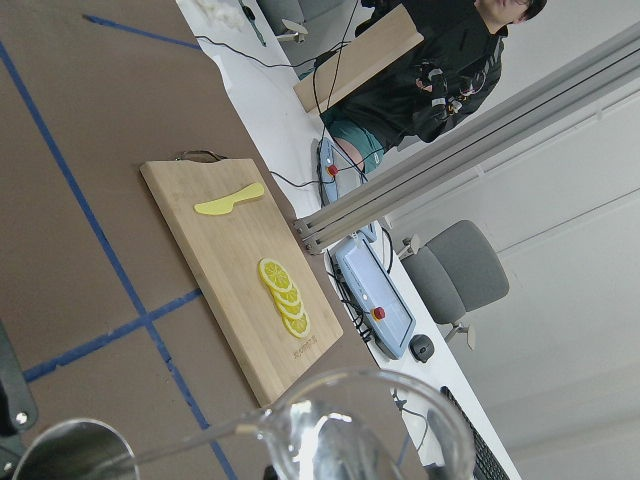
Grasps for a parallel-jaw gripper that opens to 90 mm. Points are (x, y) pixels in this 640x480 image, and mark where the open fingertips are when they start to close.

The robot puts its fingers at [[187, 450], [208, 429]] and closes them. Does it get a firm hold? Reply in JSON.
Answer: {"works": false, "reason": "too_narrow"}

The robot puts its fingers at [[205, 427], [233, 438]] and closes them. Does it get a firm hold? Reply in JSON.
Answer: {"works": false, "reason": "too_narrow"}

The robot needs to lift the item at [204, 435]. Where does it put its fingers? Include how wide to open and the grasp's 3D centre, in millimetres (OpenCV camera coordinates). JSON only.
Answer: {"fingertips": [[209, 417], [216, 452]], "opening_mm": 34, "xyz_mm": [-112, 203, 477]}

